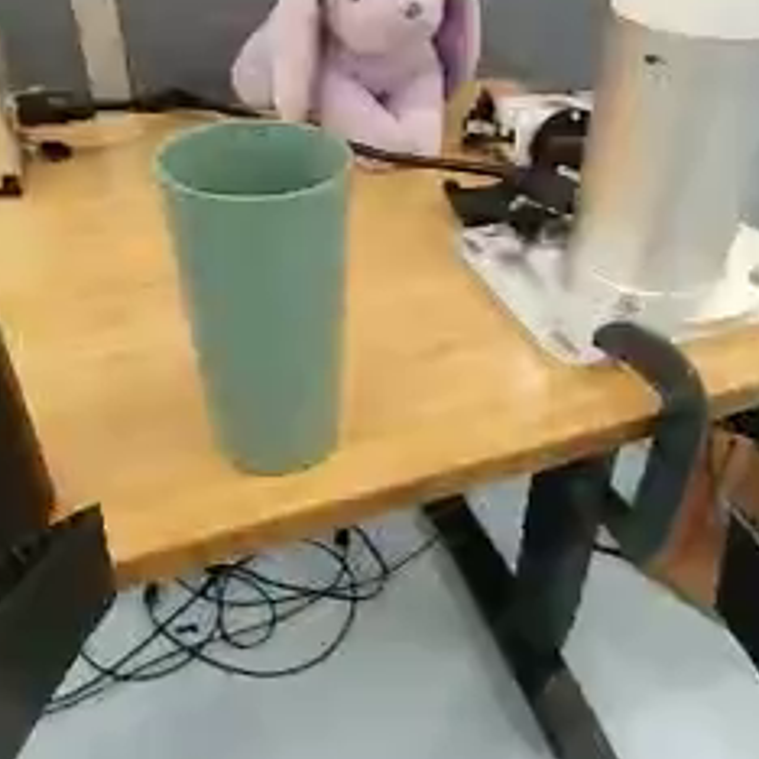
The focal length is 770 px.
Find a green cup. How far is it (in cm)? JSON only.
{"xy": [264, 248], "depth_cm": 32.9}
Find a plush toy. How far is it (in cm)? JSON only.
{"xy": [364, 47], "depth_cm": 69.5}
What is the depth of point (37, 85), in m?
0.816
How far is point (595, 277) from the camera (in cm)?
55.4
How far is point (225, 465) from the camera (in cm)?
42.2
